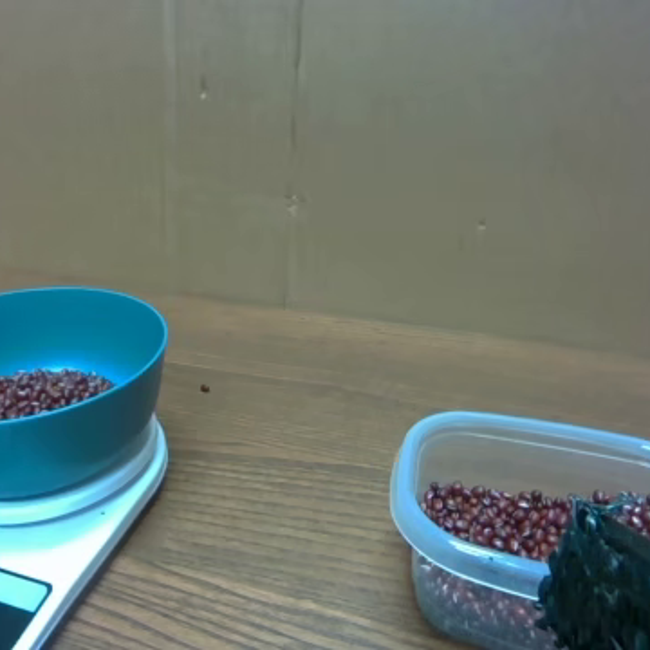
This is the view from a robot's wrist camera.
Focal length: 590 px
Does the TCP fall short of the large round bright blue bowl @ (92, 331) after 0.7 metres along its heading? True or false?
False

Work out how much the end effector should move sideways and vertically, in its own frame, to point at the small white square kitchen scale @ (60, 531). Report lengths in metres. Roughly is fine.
Left 0.12 metres; down 0.16 metres

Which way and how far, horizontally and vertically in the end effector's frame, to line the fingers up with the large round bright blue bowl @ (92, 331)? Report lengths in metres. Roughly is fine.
Left 0.13 metres; down 0.11 metres

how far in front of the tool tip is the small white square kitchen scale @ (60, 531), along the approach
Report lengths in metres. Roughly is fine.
0.16 metres

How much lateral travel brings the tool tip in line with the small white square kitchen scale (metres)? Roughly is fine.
Left 0.12 metres

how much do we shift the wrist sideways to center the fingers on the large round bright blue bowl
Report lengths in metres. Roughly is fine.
Left 0.13 metres

